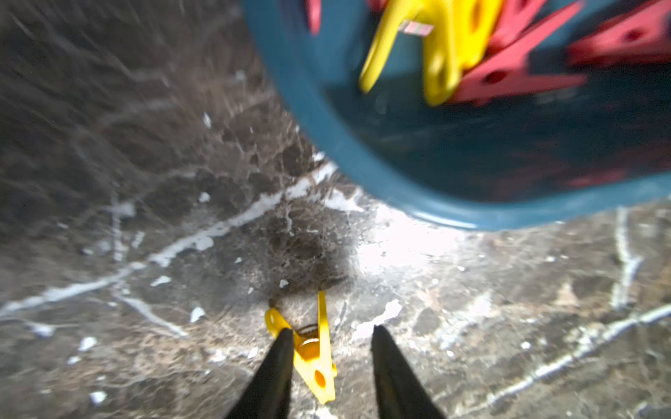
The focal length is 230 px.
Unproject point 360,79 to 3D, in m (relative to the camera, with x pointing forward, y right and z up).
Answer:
(0.093, 0.012, 0.046)

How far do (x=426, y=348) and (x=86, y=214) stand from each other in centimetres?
18.1

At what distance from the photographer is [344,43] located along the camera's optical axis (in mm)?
92

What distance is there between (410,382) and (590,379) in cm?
18.3

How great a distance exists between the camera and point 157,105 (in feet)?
0.316

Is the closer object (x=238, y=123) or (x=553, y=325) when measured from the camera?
(x=238, y=123)

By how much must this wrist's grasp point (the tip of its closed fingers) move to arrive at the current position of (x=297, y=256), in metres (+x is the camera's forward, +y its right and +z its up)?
(0.021, -0.016, 0.026)

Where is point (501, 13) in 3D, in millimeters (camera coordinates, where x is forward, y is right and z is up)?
(88, 65, 67)

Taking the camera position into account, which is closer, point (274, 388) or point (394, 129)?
point (274, 388)

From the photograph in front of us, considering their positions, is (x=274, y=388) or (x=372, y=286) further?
(x=372, y=286)

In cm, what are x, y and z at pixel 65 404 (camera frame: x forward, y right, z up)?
(12.1, -13.6, -9.8)

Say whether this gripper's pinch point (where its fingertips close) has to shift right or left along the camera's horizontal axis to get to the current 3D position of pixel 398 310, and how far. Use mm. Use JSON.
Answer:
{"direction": "right", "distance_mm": 38}

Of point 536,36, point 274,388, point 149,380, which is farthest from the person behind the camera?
point 149,380

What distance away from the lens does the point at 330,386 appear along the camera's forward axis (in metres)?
0.119

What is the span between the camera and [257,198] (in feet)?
0.355

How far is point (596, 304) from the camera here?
14.0 cm

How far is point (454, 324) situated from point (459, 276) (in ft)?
0.093

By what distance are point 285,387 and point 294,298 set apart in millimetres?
43

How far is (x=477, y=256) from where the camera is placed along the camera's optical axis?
0.412ft

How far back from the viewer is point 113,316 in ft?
0.374

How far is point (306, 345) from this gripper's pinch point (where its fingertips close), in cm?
3.3

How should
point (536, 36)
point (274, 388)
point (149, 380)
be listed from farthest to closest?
point (149, 380) → point (536, 36) → point (274, 388)

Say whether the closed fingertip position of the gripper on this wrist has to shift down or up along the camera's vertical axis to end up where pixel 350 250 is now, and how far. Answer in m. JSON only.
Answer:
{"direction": "up", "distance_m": 0.028}

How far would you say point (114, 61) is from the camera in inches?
3.61

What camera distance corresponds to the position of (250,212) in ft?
0.359

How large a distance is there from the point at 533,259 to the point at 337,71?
0.139 meters

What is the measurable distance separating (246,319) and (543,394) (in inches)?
7.64
